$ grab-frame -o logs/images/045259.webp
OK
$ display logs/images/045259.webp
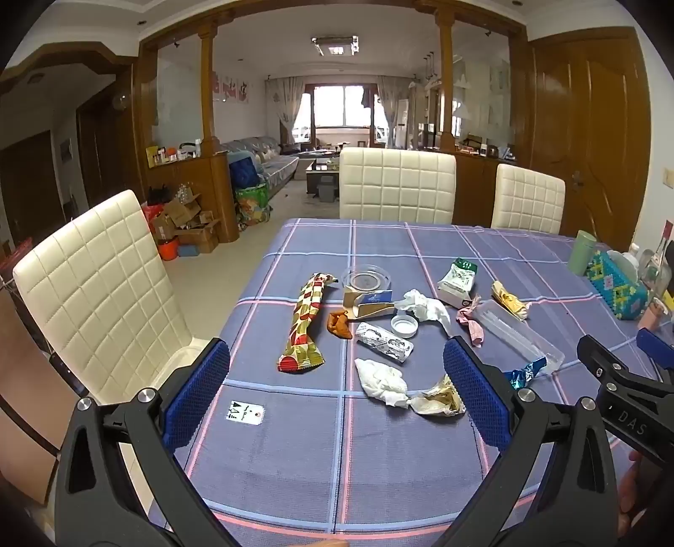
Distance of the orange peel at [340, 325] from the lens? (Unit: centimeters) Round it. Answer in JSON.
{"result_cm": 36}
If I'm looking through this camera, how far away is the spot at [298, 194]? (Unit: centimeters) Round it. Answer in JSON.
{"result_cm": 367}
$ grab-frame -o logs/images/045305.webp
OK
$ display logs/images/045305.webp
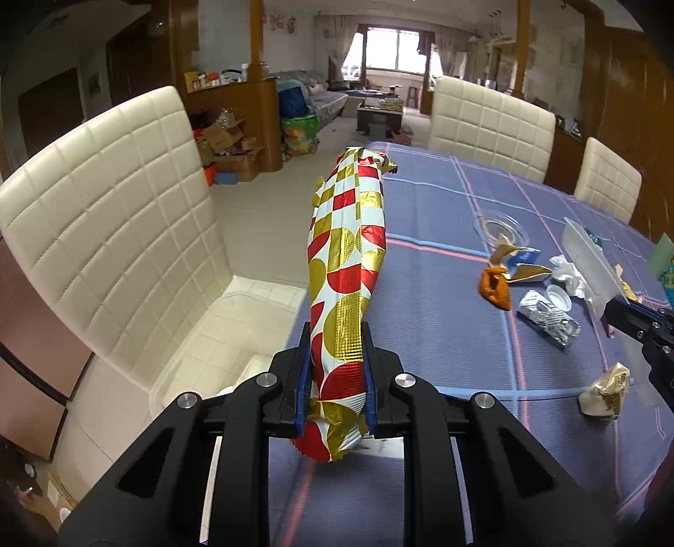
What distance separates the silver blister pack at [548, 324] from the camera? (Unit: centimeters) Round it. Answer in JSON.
{"result_cm": 18}
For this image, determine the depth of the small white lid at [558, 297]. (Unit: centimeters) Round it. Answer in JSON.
{"result_cm": 22}
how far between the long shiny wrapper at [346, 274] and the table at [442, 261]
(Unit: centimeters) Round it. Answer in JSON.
{"result_cm": 20}
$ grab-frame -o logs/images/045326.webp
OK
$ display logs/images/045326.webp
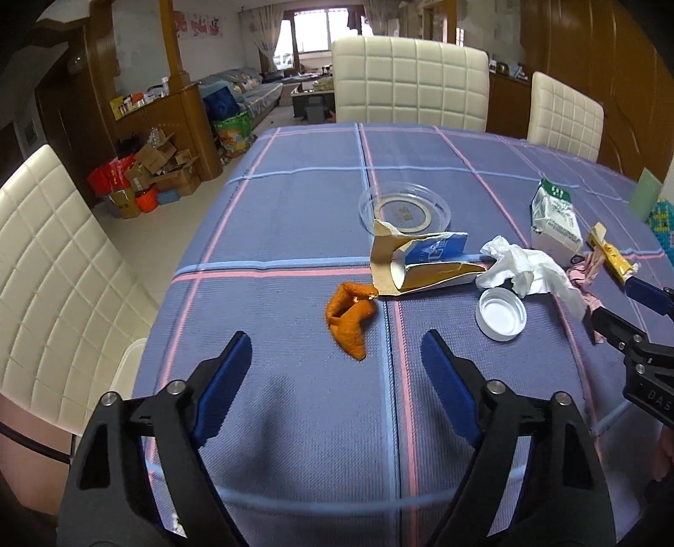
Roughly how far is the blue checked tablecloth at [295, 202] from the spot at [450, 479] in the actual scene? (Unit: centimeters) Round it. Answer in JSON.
{"result_cm": 27}
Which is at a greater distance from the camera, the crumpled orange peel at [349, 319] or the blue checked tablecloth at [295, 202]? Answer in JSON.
{"result": "blue checked tablecloth"}
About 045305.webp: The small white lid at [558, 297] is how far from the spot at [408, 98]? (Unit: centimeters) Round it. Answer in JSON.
{"result_cm": 599}
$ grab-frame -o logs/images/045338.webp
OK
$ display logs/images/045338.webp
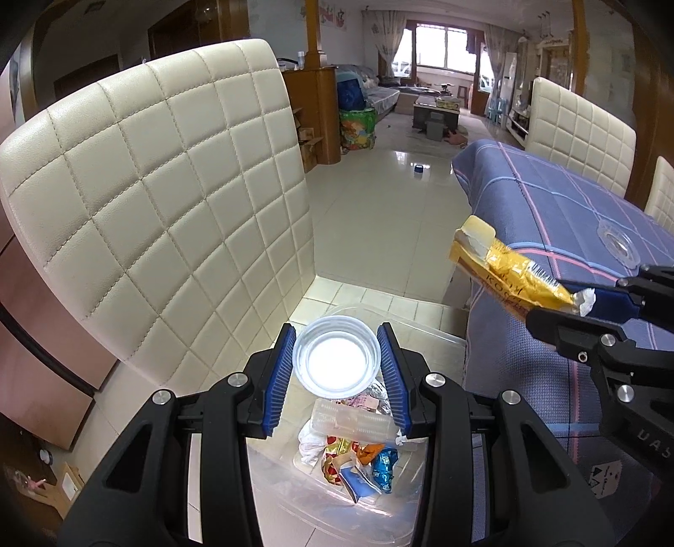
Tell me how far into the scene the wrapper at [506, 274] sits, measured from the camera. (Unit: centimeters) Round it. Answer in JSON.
{"result_cm": 11}
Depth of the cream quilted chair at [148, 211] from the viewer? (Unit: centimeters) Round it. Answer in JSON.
{"result_cm": 20}
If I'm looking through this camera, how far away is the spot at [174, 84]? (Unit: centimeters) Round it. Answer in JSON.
{"result_cm": 18}
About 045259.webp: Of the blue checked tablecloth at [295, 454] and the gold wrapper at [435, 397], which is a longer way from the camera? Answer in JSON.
{"result": "gold wrapper"}
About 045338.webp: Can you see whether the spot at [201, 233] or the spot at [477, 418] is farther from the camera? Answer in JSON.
{"result": "spot at [201, 233]"}
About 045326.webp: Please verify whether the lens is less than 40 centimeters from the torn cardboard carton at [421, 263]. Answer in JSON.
{"result": true}
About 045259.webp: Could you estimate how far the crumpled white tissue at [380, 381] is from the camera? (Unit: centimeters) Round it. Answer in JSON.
{"result_cm": 27}
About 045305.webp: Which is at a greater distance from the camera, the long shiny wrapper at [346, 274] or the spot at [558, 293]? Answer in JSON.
{"result": "spot at [558, 293]"}
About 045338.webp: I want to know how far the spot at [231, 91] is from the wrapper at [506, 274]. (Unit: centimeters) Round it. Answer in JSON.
{"result_cm": 33}
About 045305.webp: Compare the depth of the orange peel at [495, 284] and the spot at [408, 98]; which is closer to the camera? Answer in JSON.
{"result": "orange peel at [495, 284]"}
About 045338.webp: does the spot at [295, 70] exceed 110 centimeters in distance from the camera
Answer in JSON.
{"result": true}
